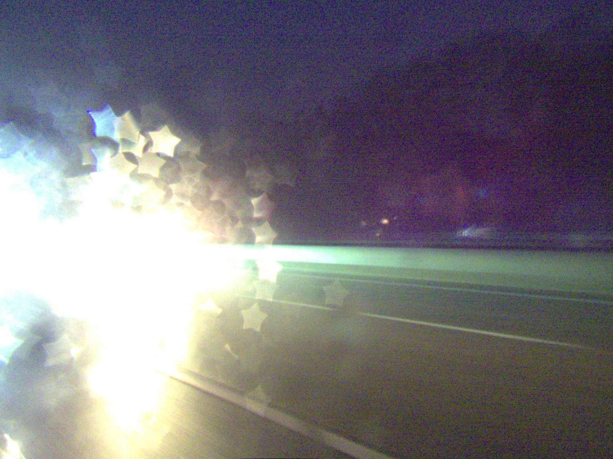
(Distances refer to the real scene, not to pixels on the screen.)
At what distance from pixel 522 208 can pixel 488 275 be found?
97.3 ft

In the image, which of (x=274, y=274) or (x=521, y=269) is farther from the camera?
(x=274, y=274)

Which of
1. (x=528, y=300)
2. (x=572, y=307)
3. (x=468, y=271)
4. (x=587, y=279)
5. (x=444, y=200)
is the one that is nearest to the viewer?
(x=572, y=307)

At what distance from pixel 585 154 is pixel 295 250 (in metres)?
36.2

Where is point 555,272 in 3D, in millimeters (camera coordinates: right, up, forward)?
(5966, -1009, 9560)

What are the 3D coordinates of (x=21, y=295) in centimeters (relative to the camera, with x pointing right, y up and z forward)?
(-713, -161, 917)

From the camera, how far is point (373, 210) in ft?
155

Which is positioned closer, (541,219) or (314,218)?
(541,219)

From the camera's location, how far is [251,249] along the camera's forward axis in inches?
639

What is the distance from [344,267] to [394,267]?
1.83 m

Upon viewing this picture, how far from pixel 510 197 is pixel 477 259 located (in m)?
31.4

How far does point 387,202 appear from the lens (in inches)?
1777

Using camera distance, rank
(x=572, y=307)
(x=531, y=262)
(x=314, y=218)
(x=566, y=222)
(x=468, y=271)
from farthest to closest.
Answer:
1. (x=314, y=218)
2. (x=566, y=222)
3. (x=468, y=271)
4. (x=531, y=262)
5. (x=572, y=307)

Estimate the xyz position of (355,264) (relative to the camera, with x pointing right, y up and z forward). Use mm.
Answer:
(1640, -1139, 13007)

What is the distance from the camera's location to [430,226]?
39.1 metres

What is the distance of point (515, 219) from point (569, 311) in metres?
32.6

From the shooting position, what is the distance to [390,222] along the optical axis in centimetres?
4271

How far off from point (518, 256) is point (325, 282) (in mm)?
4977

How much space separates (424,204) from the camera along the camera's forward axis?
4201 centimetres

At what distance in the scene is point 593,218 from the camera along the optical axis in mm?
32412

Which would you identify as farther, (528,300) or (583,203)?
(583,203)

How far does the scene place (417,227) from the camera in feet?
132

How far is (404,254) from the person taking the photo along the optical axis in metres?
12.0
